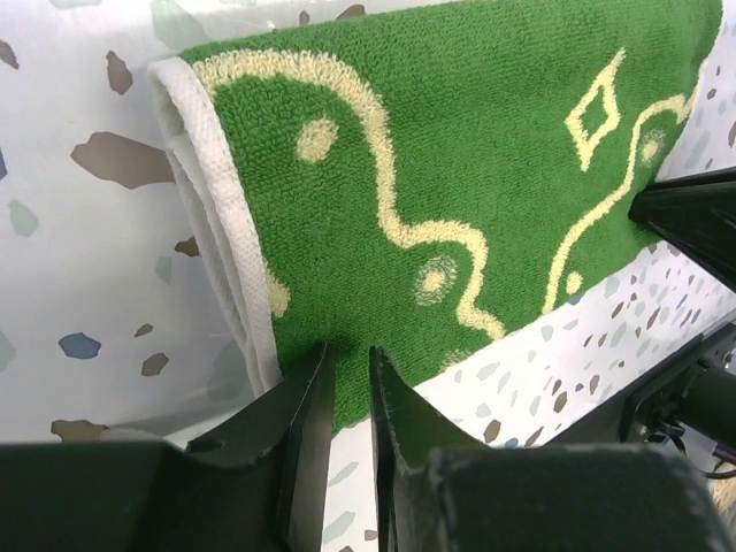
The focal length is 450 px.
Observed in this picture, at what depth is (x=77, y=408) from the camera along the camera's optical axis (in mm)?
126

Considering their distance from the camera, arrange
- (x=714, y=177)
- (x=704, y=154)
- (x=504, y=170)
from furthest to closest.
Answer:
(x=704, y=154)
(x=714, y=177)
(x=504, y=170)

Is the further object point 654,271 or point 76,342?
point 654,271

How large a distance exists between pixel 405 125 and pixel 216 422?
0.116 m

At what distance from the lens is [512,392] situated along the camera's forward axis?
0.266 metres

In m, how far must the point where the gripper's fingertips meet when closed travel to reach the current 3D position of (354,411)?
0.033

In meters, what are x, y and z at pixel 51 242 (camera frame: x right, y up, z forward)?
(-0.079, 0.009, 0.107)

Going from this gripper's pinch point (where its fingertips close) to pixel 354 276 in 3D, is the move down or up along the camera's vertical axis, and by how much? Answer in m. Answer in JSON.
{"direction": "up", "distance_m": 0.025}

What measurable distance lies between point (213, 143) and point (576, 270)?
179mm

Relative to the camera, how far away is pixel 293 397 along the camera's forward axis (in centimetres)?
9.7

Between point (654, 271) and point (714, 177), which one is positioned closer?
point (714, 177)

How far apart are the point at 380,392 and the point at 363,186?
2.35 inches

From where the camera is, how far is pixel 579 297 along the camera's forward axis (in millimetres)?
267

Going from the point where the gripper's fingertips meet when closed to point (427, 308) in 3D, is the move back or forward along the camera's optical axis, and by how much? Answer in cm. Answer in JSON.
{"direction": "forward", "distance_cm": 2.1}

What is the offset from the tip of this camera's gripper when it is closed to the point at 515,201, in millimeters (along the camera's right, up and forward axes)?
(63, 55, 26)

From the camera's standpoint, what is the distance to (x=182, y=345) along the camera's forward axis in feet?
0.449

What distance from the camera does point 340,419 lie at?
167 mm

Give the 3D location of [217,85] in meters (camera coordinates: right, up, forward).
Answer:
(-0.034, 0.042, 0.096)

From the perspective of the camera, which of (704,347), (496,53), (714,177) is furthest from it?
(704,347)

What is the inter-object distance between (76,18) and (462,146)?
0.107 m

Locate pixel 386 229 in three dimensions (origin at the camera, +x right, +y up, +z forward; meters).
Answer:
(0.004, 0.016, 0.143)

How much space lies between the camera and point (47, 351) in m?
0.116

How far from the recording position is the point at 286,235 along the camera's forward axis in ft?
0.397

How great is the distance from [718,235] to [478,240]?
134 millimetres

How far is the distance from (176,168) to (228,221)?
0.073 ft

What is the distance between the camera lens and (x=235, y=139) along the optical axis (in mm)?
101

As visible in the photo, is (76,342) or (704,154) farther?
(704,154)
